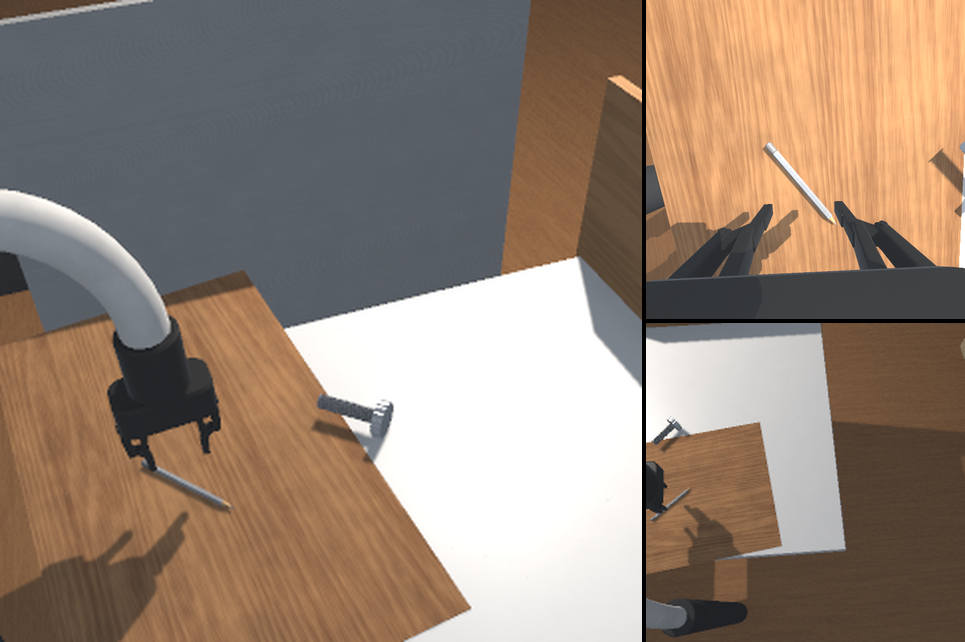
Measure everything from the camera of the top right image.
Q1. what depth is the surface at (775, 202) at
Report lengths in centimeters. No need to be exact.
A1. 18

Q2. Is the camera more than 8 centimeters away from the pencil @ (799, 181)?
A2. Yes.

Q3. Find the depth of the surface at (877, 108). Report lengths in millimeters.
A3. 164

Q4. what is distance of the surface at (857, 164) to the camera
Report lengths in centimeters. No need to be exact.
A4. 17

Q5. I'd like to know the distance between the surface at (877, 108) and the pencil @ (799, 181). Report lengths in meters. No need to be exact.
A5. 0.13

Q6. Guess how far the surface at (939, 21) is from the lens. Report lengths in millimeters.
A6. 153

